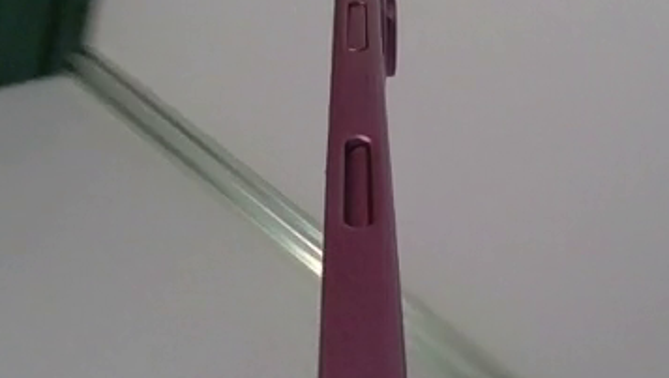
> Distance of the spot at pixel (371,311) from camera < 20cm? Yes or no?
Yes.
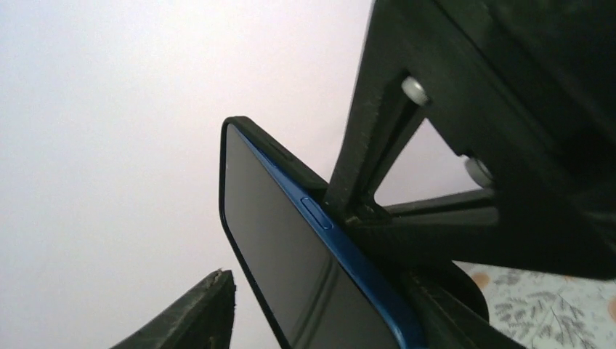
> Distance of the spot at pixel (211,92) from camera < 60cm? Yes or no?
Yes.
